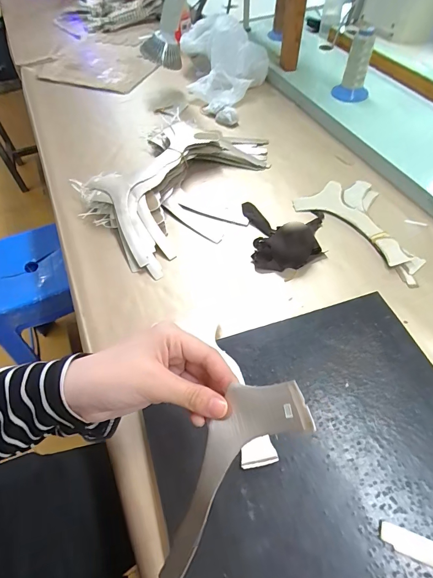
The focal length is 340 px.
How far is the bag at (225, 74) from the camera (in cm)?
70.1
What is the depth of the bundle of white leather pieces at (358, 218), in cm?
50.6
